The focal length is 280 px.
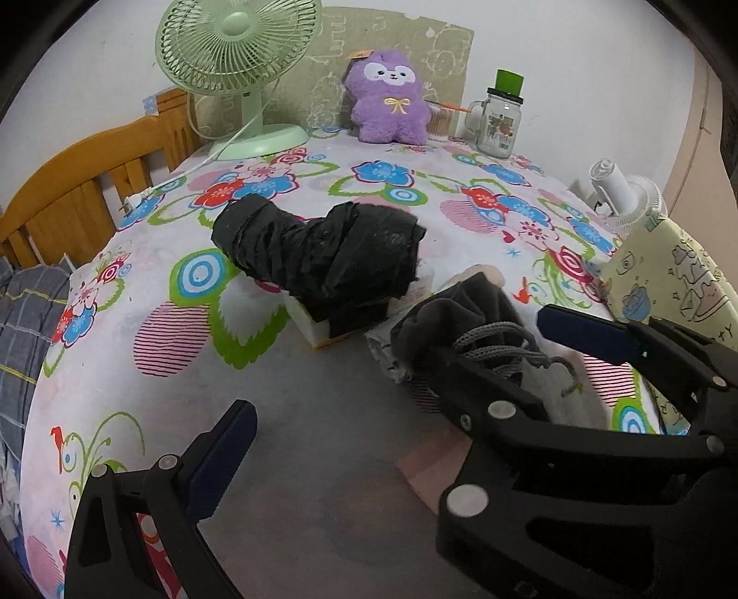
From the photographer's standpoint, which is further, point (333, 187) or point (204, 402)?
point (333, 187)

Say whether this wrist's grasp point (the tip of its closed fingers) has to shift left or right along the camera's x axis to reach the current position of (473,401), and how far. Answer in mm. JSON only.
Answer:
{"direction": "right", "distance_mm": 29}

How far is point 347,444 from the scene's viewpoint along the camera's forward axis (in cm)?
11.4

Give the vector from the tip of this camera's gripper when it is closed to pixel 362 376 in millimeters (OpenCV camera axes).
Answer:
(-5, -8, 5)

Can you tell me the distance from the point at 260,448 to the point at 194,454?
0.044 m

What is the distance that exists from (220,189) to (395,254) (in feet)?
0.897

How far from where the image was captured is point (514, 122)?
38.6 cm

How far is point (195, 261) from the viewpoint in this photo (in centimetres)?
18.1

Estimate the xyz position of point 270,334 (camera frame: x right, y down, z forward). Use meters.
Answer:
(-0.055, 0.007, 0.147)

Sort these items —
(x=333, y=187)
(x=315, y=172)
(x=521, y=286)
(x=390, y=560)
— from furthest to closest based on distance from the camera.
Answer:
(x=315, y=172) → (x=333, y=187) → (x=521, y=286) → (x=390, y=560)

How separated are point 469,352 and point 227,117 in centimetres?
62.1

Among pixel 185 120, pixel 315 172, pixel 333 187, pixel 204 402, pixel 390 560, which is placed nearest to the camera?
pixel 390 560

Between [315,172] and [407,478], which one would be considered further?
[315,172]

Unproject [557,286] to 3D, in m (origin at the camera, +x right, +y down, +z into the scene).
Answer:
(0.153, -0.029, 0.197)

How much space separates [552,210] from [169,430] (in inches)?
17.57

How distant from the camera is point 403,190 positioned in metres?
0.276

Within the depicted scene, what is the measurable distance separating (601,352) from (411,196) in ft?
0.756

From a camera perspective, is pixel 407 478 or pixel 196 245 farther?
pixel 196 245

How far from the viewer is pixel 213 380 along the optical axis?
12.5 cm

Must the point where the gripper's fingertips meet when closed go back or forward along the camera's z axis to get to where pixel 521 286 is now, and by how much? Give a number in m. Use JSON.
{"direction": "forward", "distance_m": 0.060}

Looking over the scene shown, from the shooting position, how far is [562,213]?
0.308 meters

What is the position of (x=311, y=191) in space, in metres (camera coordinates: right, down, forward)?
(-0.061, -0.131, 0.260)

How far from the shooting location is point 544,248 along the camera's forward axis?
0.235 meters

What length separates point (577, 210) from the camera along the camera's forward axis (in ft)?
1.110

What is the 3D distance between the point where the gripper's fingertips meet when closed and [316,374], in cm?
2.9

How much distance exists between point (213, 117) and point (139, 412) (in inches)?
22.98

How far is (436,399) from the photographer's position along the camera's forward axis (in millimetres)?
130
